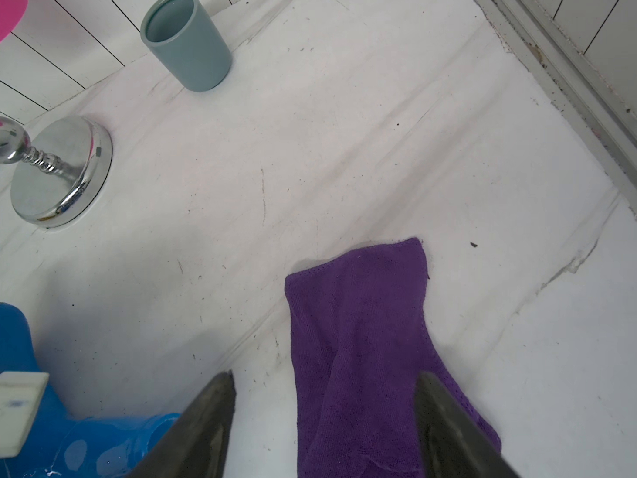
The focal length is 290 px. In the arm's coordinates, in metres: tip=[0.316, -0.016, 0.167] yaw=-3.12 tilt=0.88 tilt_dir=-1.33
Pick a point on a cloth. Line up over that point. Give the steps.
Cloth: pixel (360, 346)
Going straight down, the gripper lands at: (374, 368)
Offset right in the image ≈ -0.010 m
Offset up in the image ≈ 0.014 m
Image right, in the arm's axes = (cos(yaw), sin(yaw)) = (cos(-3.12), sin(-3.12)) = (-1.000, -0.022)
Image up, in the arm's axes = (-sin(yaw), cos(yaw)) = (0.022, -1.000)
Move = offset right × image right + offset up × image up = -0.010 × (-1.000, -0.022) + 0.014 × (0.022, -1.000) = (0.010, -0.014) m
Target = tip + move = (0.316, -0.016) + (0.010, -0.014) = (0.326, -0.030) m
Distance to move = √(0.010² + (-0.014)²) = 0.017 m
Lined up before moving (within 0.02 m)? 0.017 < 0.02, so yes
